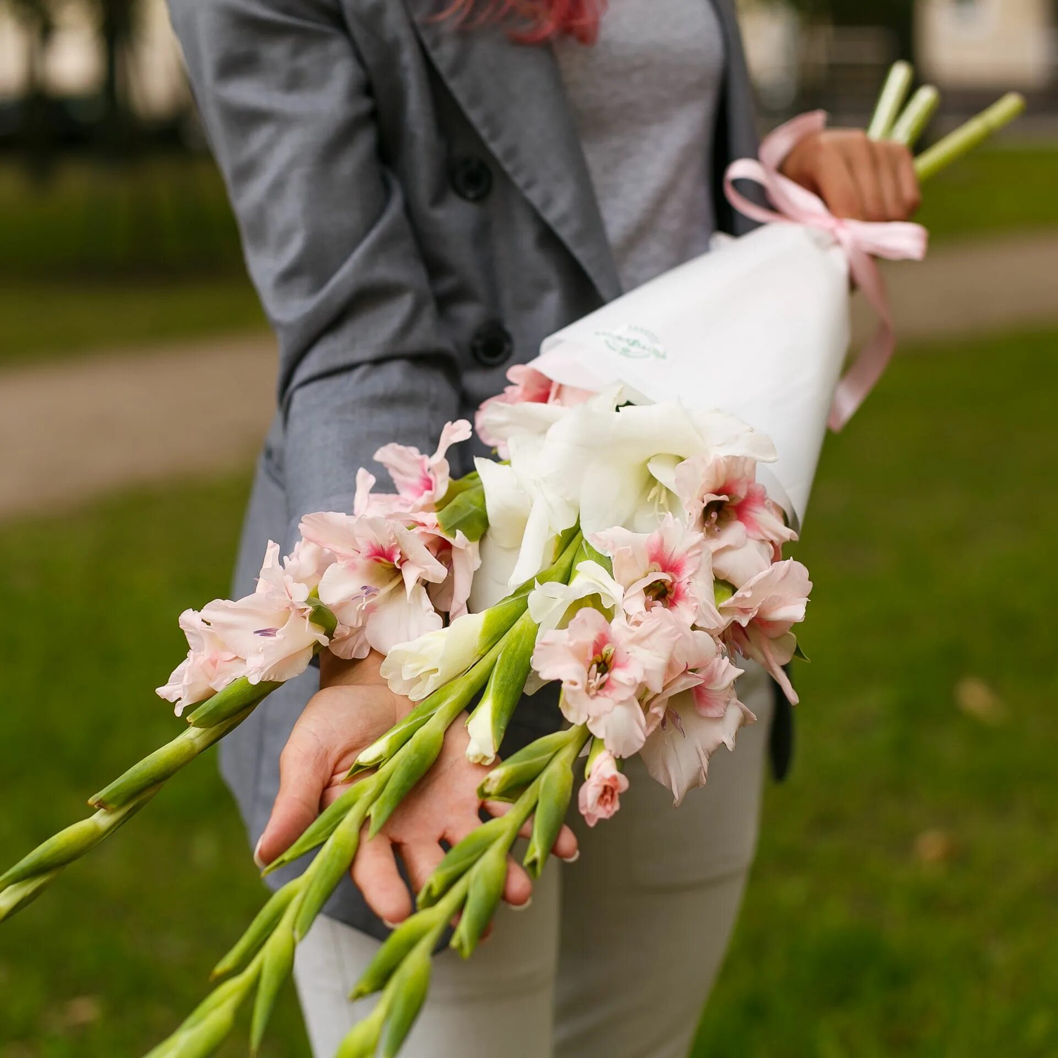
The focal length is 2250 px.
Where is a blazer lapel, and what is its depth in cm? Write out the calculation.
Location: (526, 129)
Endpoints: (414, 2), (621, 290)
Size in the image = √((621 - 414)² + (290 - 2)²) = 355 px
True size ≈ 25.5 cm
Distance from the camera = focal length × true size / size in the image = 2250 × 25.5 / 355 = 161.6 cm
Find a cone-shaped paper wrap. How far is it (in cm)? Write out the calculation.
Location: (731, 343)
Endpoints: (547, 339), (847, 347)
Size in the image = √((847 - 547)² + (347 - 339)²) = 300 px
True size ≈ 20.1 cm
Distance from the camera = focal length × true size / size in the image = 2250 × 20.1 / 300 = 150.8 cm
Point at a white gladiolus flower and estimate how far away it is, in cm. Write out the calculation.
Location: (616, 467)
Endpoints: (487, 492), (743, 422)
Size in the image = √((743 - 487)² + (492 - 422)²) = 265 px
True size ≈ 15.5 cm
Distance from the camera = focal length × true size / size in the image = 2250 × 15.5 / 265 = 131.6 cm
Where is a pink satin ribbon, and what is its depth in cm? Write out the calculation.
Location: (845, 237)
Endpoints: (775, 132), (886, 364)
Size in the image = √((886 - 775)² + (364 - 132)²) = 257 px
True size ≈ 19.4 cm
Distance from the camera = focal length × true size / size in the image = 2250 × 19.4 / 257 = 169.8 cm
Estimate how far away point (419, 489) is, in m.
1.369
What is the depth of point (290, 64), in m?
1.541
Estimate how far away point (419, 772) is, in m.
1.230
